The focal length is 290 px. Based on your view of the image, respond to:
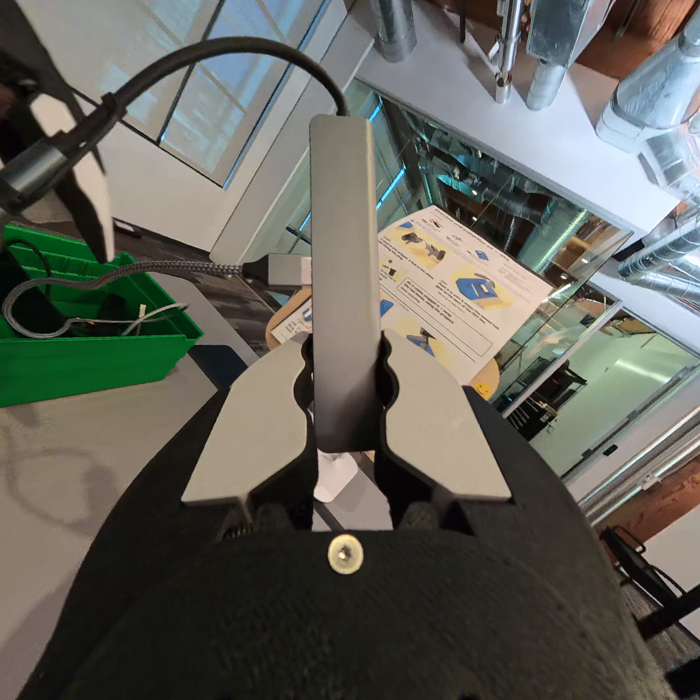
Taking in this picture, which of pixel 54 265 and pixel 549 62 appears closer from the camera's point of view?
pixel 54 265

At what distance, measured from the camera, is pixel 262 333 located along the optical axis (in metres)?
2.712

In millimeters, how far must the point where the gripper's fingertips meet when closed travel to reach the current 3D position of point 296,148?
3570

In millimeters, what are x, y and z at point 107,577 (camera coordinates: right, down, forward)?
(-42, 39, 51)

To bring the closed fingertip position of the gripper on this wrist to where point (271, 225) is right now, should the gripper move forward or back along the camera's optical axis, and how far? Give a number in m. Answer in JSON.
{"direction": "forward", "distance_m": 3.347}

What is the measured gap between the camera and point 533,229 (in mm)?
4355

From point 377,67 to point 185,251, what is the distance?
103.01 inches

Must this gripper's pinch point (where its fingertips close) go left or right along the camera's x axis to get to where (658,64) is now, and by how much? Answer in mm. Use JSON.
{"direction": "right", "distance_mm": 1728}

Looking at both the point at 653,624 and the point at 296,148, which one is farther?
the point at 296,148

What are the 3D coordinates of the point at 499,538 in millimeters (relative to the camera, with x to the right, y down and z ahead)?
(28, 36, 56)

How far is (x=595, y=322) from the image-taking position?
327.6 centimetres

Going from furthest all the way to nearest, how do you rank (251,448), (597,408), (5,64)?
(597,408)
(5,64)
(251,448)

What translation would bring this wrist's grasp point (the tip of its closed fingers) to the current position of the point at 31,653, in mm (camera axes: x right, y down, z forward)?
(-211, 209, 51)

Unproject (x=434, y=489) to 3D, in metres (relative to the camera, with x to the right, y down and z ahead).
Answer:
(0.019, 0.031, 0.065)

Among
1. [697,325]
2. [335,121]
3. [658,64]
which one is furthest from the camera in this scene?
[697,325]

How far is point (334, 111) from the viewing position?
285.7 cm

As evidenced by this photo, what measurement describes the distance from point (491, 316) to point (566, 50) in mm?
2454

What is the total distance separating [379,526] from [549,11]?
8.931 ft

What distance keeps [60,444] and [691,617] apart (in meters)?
5.935

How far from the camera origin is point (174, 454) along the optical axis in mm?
72

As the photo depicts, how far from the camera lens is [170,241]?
3.049 meters

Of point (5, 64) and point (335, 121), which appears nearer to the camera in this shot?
point (335, 121)

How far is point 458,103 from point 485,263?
2906mm

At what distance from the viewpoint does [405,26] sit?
2480 millimetres

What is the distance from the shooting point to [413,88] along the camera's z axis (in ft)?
8.822

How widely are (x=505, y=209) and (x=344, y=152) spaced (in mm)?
4744

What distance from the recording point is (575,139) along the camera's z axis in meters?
2.232
